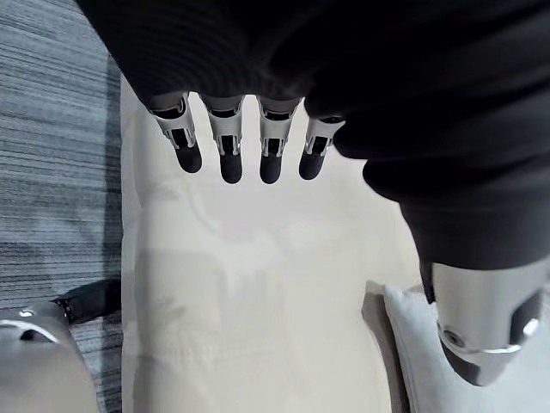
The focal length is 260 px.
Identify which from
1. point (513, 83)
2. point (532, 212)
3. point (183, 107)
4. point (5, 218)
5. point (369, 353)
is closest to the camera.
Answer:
point (513, 83)

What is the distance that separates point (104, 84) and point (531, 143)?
37.84 inches

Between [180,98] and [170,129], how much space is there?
31mm

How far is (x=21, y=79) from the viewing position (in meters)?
0.639

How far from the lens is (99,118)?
72.3 centimetres

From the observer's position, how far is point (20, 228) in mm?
584

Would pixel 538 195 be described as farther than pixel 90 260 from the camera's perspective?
No

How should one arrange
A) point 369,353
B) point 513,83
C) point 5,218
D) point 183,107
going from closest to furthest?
point 513,83
point 183,107
point 369,353
point 5,218

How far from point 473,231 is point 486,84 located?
0.033 meters

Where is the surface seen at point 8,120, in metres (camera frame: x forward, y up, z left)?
(0.610, 0.225, 0.654)

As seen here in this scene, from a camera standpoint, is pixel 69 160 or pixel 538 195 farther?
pixel 69 160

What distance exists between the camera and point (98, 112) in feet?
2.377

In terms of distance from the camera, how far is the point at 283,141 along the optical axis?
0.149m

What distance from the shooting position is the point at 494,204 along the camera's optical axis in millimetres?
61

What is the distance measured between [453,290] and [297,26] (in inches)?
3.48

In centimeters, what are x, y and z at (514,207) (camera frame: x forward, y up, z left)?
(6.5, 0.2, -5.8)

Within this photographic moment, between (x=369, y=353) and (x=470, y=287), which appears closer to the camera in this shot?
(x=470, y=287)

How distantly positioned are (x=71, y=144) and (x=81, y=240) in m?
0.253

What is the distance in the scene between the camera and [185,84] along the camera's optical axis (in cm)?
8.2

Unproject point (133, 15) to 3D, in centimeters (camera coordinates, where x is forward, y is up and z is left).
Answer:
(5.7, 4.3, 3.3)

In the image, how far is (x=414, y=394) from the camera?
345 mm

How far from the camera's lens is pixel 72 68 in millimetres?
708
